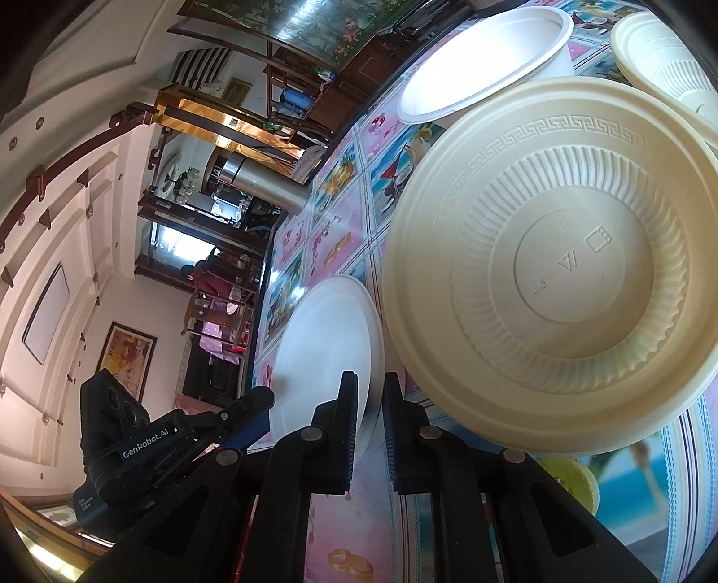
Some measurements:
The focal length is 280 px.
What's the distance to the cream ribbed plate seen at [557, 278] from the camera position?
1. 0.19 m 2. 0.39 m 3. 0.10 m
3.
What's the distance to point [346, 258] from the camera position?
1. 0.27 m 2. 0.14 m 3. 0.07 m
1.
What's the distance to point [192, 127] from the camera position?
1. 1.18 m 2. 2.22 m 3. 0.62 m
2.
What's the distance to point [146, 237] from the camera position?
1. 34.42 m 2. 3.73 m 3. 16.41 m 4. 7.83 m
2.
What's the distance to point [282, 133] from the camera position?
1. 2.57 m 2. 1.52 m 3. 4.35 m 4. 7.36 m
1.
